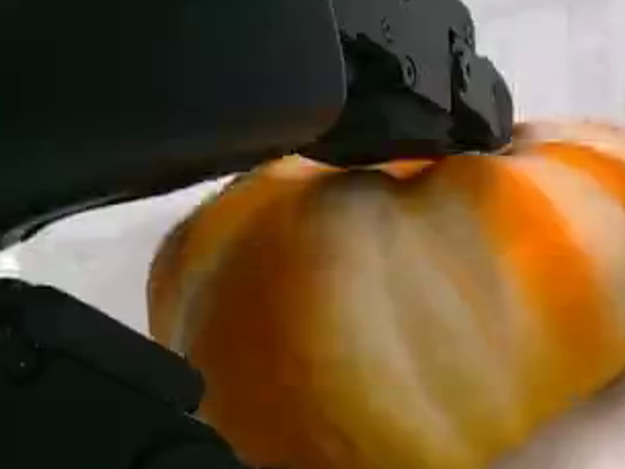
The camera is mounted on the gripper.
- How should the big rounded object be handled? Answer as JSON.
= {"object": "rounded orange and cream object", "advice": "Open the jaws wide, grip its sides gently and avoid squeezing hard, as it may be soft or easily damaged."}
- What is the distance between the camera and the spot at pixel <464, 349>, in cm? Digits only.
= 13.4
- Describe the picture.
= A blurry close-up shows black gripper parts next to a large rounded object with orange, golden and cream streaks, against a pale background.
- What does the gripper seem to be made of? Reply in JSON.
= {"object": "gripper", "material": "hard black plastic or metal"}
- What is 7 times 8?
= It's 56.
